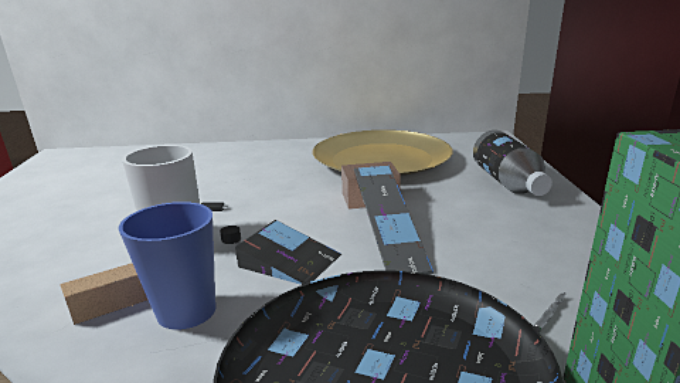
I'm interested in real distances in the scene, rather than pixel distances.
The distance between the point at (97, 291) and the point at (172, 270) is 10.0 centimeters.
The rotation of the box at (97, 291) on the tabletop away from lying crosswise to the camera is 33°.
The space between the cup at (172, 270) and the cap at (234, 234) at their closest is 10.6 centimeters.
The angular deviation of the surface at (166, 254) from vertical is 7°.
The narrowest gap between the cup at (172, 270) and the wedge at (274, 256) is 5.7 centimeters.
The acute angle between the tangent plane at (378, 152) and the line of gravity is 90°.
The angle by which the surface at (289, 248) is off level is 16°.
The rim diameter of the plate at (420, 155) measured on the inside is 22.8 centimeters.
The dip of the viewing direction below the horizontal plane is 22°.
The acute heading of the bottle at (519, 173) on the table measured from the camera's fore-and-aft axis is 8°.
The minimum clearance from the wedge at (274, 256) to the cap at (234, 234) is 3.7 centimeters.
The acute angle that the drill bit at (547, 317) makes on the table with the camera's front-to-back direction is 42°.
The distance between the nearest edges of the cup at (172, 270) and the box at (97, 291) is 1.5 centimeters.
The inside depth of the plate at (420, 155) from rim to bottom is 1.6 centimeters.
